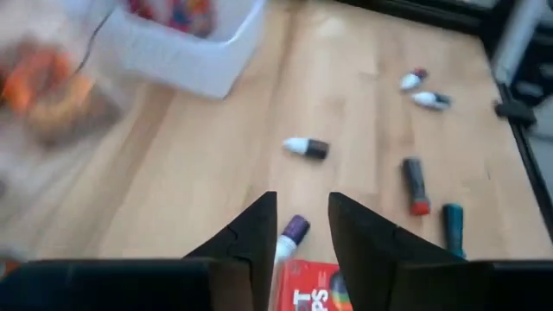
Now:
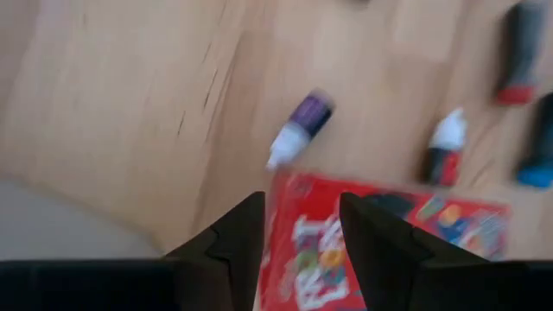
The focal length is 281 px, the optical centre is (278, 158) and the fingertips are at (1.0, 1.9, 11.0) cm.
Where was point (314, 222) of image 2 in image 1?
[305, 292]
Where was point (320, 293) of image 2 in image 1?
out of view
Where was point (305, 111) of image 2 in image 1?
[293, 223]
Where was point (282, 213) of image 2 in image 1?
[284, 286]
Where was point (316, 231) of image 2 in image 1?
[308, 298]
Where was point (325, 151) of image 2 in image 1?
[307, 253]
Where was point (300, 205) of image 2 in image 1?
[295, 280]
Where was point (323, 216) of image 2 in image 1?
[310, 288]
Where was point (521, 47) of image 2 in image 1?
[415, 180]
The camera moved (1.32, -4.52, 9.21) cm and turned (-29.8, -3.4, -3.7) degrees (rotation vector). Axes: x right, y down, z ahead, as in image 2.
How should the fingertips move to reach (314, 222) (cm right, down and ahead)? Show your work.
In image 1: (305, 292)
Lens distortion: small
Without the rotation = (305, 292) rotated by (29.8, 3.4, 3.7) degrees = (315, 139)
Parallax in y = 139 - 222 = -83 px
Pixels from centre = 139 - 158 = -19 px
Depth = (focal length · move down - pixels from centre · move ahead) / parallax = (281 · (-4.52) - (-19) · 9.21) / (-83) = (-1270.12 - (-174.99)) / (-83) = -1095.13 / (-83) = 13.2 cm
Right of the camera = (x - centre x) · depth / focal length = (314 - 278) · 13.2 / 281 = 1.7 cm
Down from the camera = (y - centre y) · depth / focal length = (222 - 158) · 13.2 / 281 = 3.0 cm
From the fingertips = (right, down, depth) - fingertips = (1.7, 3.0, 13.2) - (1.0, 1.9, 11.0) = (0.7, 1.1, 2.2) cm
Is that point where the fingertips would close? no
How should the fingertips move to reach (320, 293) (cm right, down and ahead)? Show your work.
In image 1: out of view, so can't triangulate
Depth by eye ≈ 13.4 cm
Right of the camera = (x - centre x) · depth / focal length = (320 - 278) · 13.4 / 281 = 2.0 cm
Down from the camera = (y - centre y) · depth / focal length = (293 - 158) · 13.4 / 281 = 6.4 cm
From the fingertips = (right, down, depth) - fingertips = (2.0, 6.4, 13.4) - (1.0, 1.9, 11.0) = (1.0, 4.5, 2.4) cm
Is that point where the fingertips would close? no
